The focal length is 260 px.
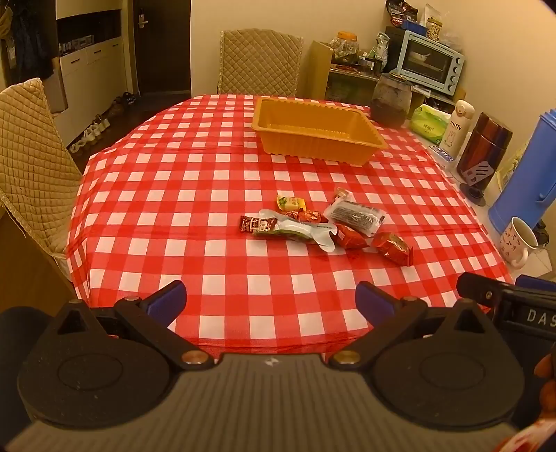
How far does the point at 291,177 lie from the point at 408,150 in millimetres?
383

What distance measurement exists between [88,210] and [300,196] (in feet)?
1.214

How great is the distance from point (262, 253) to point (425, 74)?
1476 millimetres

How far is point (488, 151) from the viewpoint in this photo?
476mm

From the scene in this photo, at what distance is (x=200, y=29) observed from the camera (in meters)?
1.179

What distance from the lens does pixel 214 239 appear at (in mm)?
349

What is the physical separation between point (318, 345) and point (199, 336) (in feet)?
0.421

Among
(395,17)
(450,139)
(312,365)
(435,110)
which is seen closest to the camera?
(312,365)

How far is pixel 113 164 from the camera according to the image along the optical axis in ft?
1.471

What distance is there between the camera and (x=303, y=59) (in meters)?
1.344

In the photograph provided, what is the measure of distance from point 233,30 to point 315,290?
50.84 inches

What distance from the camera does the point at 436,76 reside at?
3.679 ft

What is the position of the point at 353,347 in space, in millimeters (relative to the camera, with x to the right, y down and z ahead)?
(23, 36, 64)

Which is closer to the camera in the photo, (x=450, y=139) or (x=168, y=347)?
(x=168, y=347)

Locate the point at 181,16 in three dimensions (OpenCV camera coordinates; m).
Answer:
(-1.019, -2.305, 2.148)

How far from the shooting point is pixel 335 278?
32.0cm

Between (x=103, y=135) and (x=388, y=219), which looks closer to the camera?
(x=388, y=219)

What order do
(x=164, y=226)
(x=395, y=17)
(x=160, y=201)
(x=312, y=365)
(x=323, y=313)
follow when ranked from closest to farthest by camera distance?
(x=312, y=365)
(x=323, y=313)
(x=164, y=226)
(x=160, y=201)
(x=395, y=17)

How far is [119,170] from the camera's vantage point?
43.8 cm

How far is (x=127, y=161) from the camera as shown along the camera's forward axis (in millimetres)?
458

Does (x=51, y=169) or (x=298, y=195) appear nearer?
(x=298, y=195)

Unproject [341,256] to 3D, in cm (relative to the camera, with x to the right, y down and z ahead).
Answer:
(9.6, 5.0, 34.5)

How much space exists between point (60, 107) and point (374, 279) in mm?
2470
